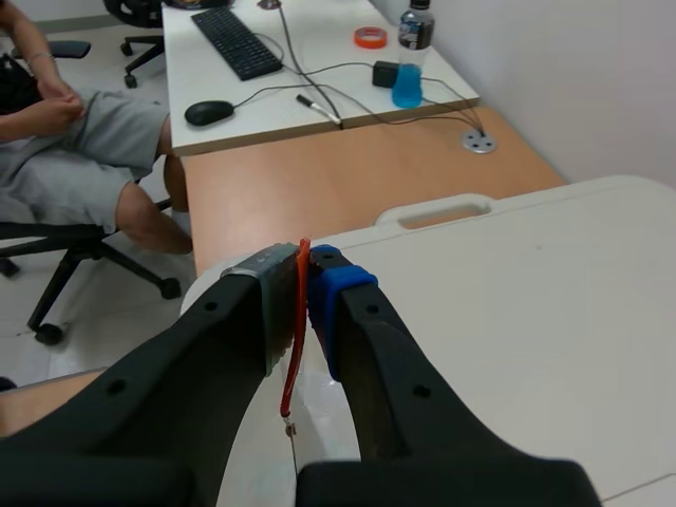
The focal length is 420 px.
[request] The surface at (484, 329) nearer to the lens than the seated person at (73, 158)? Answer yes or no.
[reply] yes
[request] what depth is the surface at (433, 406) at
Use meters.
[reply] approximately 0.062 meters
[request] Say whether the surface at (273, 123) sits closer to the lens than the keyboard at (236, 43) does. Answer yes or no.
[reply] yes
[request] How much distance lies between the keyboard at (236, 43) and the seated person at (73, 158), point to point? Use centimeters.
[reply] approximately 49.4 centimeters
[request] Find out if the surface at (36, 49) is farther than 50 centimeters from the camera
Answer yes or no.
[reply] yes
